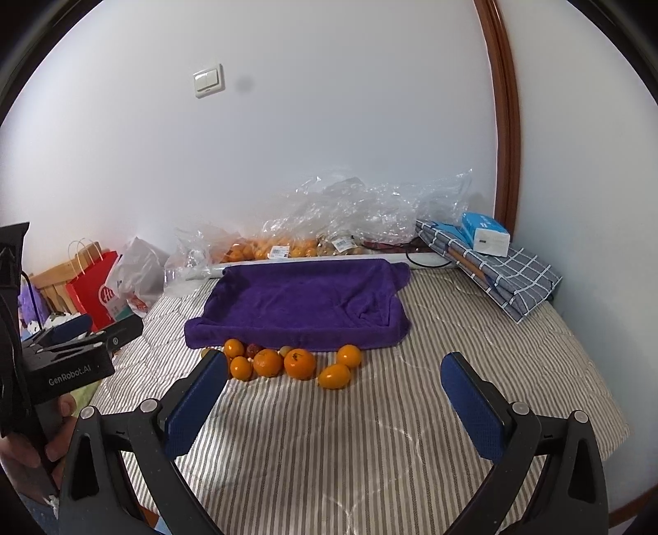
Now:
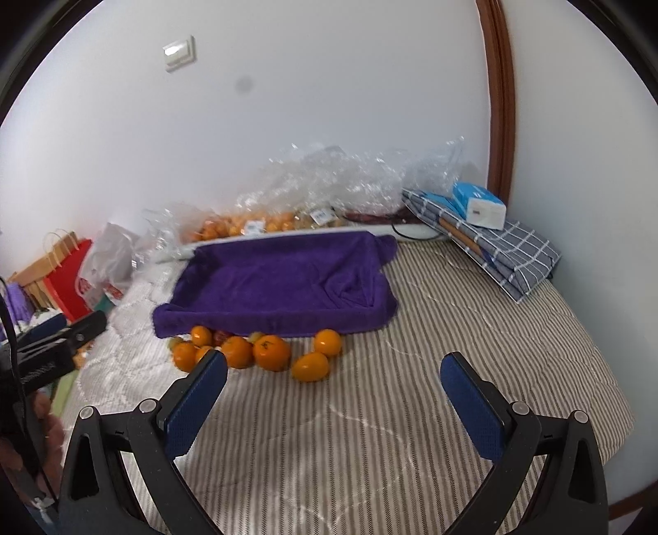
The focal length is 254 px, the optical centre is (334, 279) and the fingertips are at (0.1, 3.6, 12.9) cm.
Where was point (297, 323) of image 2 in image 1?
[322, 339]
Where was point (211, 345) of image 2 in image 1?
[244, 356]
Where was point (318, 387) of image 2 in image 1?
[340, 394]
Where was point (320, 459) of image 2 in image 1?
[341, 454]
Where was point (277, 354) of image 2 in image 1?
[305, 365]
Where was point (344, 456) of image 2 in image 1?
[362, 451]
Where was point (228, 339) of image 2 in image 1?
[259, 351]
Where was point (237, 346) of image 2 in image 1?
[268, 357]
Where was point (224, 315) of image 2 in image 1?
[255, 330]
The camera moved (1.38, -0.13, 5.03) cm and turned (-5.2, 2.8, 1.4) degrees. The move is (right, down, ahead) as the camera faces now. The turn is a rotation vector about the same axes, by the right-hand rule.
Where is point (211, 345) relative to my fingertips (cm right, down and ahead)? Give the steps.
In image 1: (244, 356)
Lens distortion: too large to triangulate
Depth ≈ 31.2 cm
Right of the camera ≈ -16.8 cm
Down from the camera ≈ 9.0 cm
Offset = (right, down, depth) - fingertips = (-16.8, 9.0, 31.2) - (0.1, 3.6, 12.9) = (-16.9, 5.4, 18.3) cm
Between the fingers? no
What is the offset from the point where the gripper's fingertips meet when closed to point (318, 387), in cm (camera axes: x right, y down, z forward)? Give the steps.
In image 1: (340, 394)
Lens distortion: too large to triangulate
Depth ≈ 26.4 cm
Right of the camera ≈ -1.7 cm
Down from the camera ≈ 12.0 cm
Offset = (right, down, depth) - fingertips = (-1.7, 12.0, 26.4) - (0.1, 3.6, 12.9) = (-1.8, 8.4, 13.5) cm
Between the fingers? no
